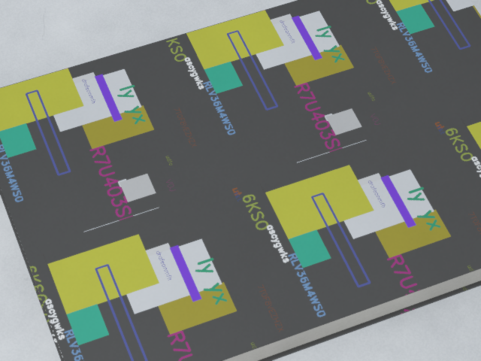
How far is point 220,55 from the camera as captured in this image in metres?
0.544

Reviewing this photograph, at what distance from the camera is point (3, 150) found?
1.690 ft

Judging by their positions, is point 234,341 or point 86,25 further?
point 86,25

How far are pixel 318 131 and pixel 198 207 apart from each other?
0.058m

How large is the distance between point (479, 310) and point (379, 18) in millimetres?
133

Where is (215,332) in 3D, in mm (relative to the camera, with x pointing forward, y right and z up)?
(473, -9, -54)

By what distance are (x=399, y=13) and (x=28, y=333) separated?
7.98 inches

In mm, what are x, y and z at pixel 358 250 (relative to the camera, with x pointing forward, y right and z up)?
(494, 44, -26)

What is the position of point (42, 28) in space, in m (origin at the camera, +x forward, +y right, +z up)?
(0.570, -0.084, 0.065)

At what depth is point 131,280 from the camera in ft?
1.589

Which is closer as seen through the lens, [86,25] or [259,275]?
[259,275]

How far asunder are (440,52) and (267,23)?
0.072 meters

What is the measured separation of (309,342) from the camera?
488 mm

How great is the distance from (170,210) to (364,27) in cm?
12.0

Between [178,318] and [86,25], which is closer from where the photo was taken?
[178,318]

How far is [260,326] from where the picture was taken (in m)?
0.475

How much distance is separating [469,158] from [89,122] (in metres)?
0.148

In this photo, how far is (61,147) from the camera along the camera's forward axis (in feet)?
1.695

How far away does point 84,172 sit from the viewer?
510mm

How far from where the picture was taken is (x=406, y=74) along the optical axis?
0.541 metres

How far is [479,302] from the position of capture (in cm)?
50.0
